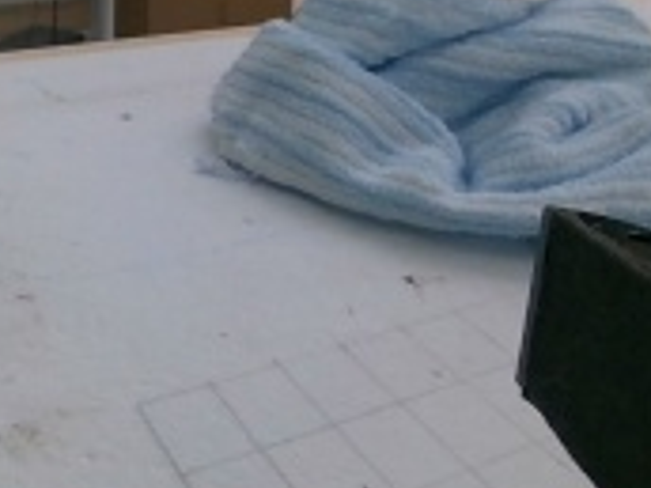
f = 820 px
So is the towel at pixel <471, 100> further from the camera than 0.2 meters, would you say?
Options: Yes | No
Yes
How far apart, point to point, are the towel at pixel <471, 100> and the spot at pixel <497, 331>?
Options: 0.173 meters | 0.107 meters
0.107 meters
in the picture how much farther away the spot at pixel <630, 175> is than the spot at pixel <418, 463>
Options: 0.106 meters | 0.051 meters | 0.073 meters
0.106 meters
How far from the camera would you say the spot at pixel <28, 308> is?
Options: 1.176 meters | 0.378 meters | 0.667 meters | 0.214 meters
0.214 meters
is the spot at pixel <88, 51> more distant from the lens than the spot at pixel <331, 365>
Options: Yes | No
Yes
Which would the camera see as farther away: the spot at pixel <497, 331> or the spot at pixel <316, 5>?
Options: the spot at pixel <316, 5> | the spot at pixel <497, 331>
the spot at pixel <316, 5>
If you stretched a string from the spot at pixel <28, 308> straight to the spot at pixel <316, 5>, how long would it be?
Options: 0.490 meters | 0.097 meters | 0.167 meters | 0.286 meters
0.167 meters
